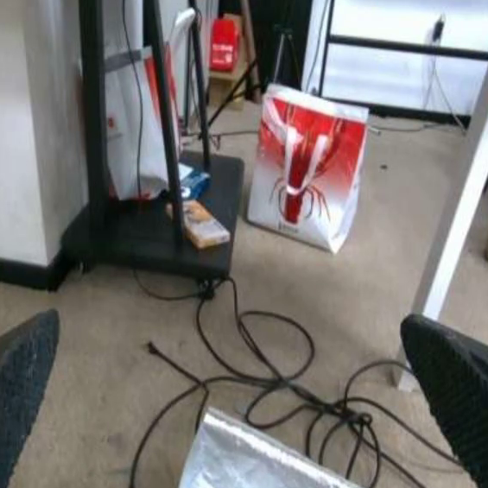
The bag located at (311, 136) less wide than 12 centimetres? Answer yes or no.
No.
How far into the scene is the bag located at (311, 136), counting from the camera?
Roughly 1.165 metres.
